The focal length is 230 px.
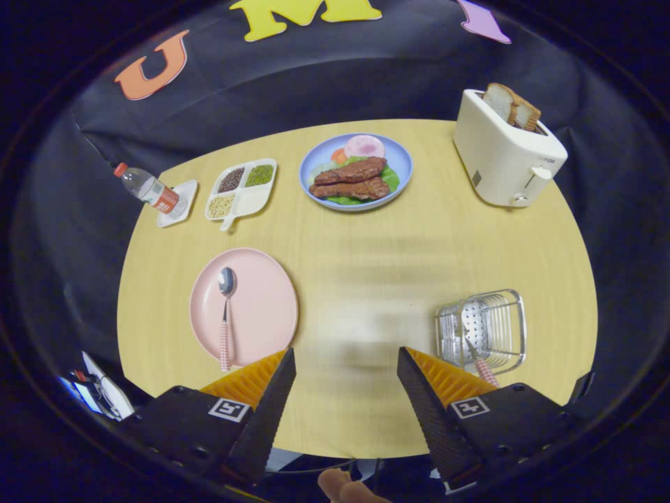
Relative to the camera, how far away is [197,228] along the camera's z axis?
0.437 meters

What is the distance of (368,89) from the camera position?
1.478 ft

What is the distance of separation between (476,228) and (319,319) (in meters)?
0.297

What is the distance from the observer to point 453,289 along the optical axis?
28.7 cm

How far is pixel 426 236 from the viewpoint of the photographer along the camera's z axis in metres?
0.328

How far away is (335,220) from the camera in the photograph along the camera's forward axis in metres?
0.373

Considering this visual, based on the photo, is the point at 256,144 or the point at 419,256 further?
the point at 256,144

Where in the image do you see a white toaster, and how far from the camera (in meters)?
[508, 157], 0.204 meters

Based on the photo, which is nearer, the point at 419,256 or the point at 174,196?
the point at 419,256

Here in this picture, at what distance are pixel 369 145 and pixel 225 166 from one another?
37.9 centimetres

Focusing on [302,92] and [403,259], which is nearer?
[403,259]

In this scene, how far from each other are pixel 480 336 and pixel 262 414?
300 millimetres

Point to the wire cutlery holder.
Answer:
(481, 330)

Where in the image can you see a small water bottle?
[146,187]

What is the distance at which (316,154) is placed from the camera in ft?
1.372

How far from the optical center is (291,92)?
0.458 meters

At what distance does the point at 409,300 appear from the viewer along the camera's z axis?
0.296 metres

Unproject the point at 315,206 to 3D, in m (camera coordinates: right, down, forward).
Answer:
(-0.036, -0.092, 0.393)

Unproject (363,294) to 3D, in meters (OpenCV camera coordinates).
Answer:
(0.040, 0.070, 0.315)

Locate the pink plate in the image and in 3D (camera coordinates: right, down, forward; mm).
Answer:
(244,306), at (-149, 102, 337)

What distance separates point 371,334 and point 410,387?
189 millimetres
